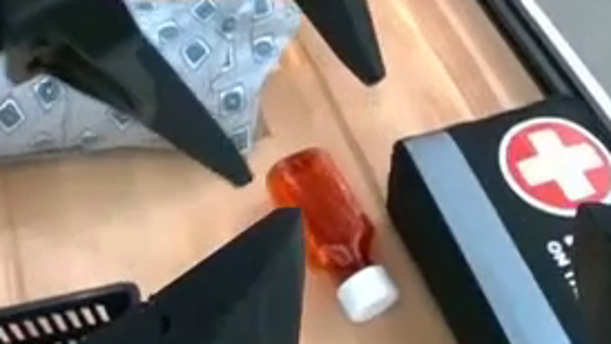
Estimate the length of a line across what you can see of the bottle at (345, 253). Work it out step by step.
Physical span ≈ 10.8 cm
Edge pixels: (291, 156), (380, 314)
Span in the image = √((380 - 291)² + (314 - 156)²) = 181 px
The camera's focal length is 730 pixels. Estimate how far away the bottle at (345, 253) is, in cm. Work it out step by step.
Depth = focal length × physical span / span in the image = 730 × 10.8 / 181 = 43.6 cm
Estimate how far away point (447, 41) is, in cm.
53.4
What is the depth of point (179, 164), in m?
0.465
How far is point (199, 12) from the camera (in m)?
0.460
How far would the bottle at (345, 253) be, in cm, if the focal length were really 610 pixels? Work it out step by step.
Depth = focal length × physical span / span in the image = 610 × 10.8 / 181 = 36.4 cm
